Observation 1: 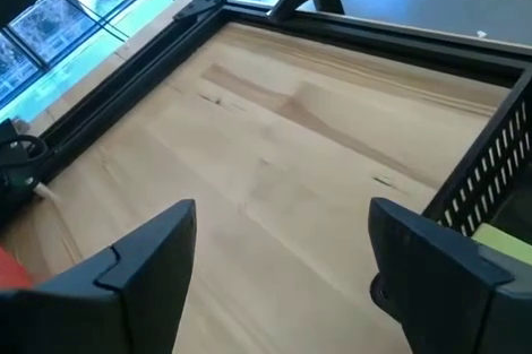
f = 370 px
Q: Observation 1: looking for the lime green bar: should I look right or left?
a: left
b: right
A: b
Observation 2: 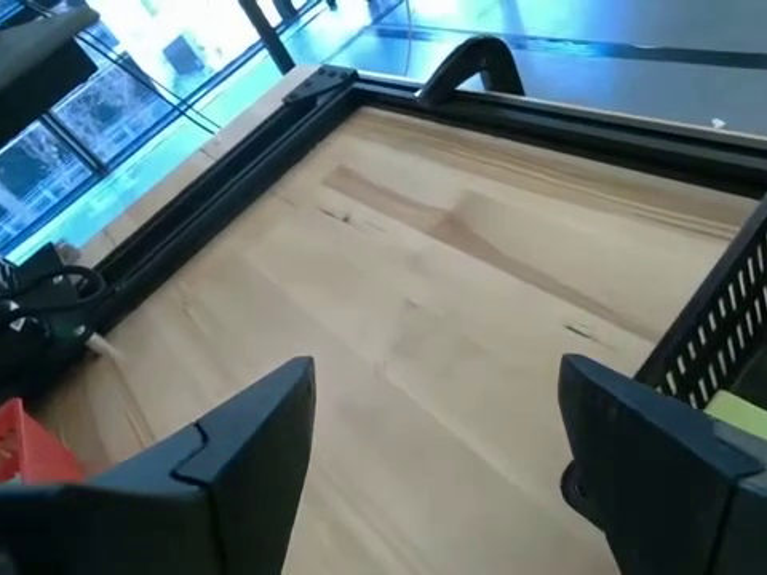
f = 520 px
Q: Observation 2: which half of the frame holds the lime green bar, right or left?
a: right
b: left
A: a
